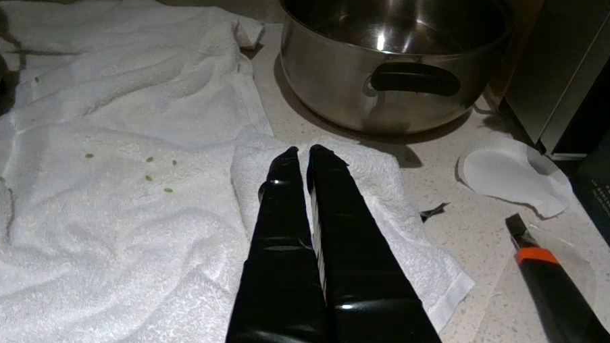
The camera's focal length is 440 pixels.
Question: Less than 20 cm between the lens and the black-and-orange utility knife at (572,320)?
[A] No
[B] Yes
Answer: [A]

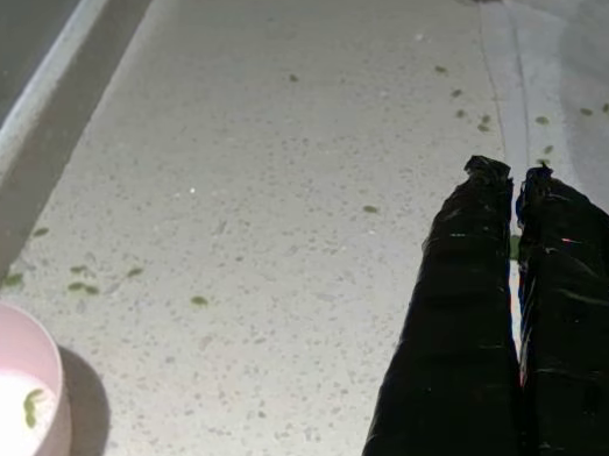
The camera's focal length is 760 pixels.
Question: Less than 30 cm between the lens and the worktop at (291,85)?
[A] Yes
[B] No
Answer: [B]

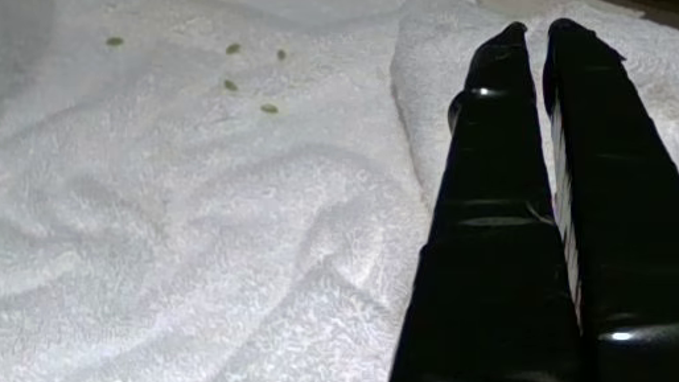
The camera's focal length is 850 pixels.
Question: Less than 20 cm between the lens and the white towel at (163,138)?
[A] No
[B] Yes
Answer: [A]

